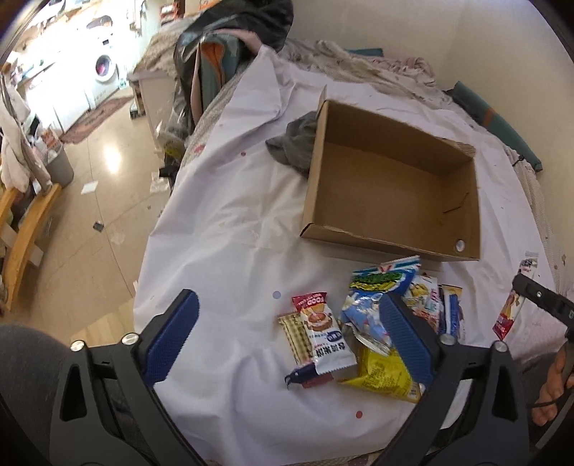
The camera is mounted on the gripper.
(1) What's the range from the camera to the point at column 294, row 333?
Solution: 23.4 centimeters
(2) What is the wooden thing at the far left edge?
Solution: a bench
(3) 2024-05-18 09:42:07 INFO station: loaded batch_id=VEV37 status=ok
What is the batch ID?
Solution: VEV37
(4) Does the surface at column 314, row 383 sit beyond the 10 centimeters mark from the camera?
Solution: yes
(5) Could you estimate how far the box at column 316, row 172 is from the camera?
Solution: 25.6 centimeters
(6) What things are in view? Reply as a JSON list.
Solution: ["cardboard box", "snack packets", "white sheet", "grey cloth", "wooden bench", "bin", "tiled floor", "rug", "robot grippers"]
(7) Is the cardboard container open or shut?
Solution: open and empty
